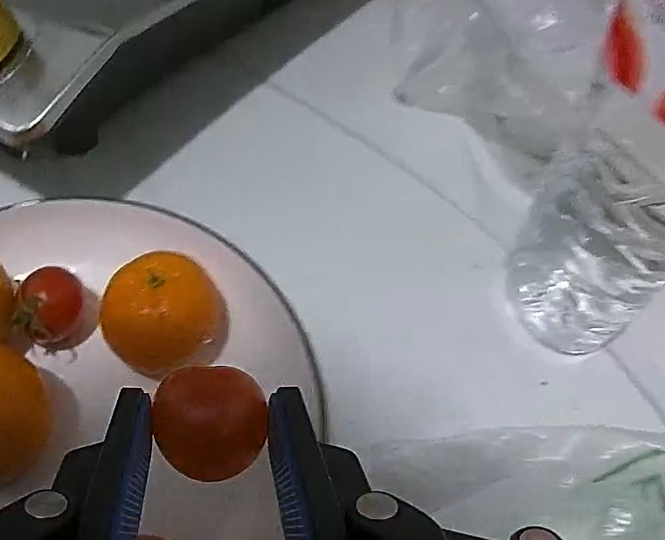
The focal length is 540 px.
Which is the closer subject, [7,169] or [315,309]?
[315,309]

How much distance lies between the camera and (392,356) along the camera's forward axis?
20.6 cm

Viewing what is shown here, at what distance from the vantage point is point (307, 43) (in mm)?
347

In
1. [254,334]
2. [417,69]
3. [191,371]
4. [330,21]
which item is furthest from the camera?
[330,21]

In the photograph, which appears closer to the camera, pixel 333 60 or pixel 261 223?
pixel 261 223

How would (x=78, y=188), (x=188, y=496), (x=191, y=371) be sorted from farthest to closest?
(x=78, y=188) → (x=188, y=496) → (x=191, y=371)

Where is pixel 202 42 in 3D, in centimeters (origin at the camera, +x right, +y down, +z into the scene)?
(-7.2, -13.5, 29.4)

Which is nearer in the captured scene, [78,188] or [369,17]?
[78,188]

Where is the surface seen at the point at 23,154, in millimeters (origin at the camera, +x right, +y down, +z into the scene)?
(-161, -62, 248)

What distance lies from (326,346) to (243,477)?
0.210 ft

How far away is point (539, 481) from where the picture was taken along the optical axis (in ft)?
0.47

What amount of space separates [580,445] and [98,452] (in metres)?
0.15

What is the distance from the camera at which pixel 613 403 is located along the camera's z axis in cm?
20.6

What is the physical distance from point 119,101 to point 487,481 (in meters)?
0.24

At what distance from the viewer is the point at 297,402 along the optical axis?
0.377 feet

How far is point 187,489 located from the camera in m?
0.15

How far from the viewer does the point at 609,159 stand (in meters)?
0.16

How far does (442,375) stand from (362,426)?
1.54 inches

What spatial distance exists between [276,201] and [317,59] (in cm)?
13.7

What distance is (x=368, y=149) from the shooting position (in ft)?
0.92

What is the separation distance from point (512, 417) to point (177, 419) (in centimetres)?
13.6

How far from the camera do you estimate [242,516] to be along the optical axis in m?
0.15

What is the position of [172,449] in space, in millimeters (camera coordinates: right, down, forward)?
(-35, 41, 115)
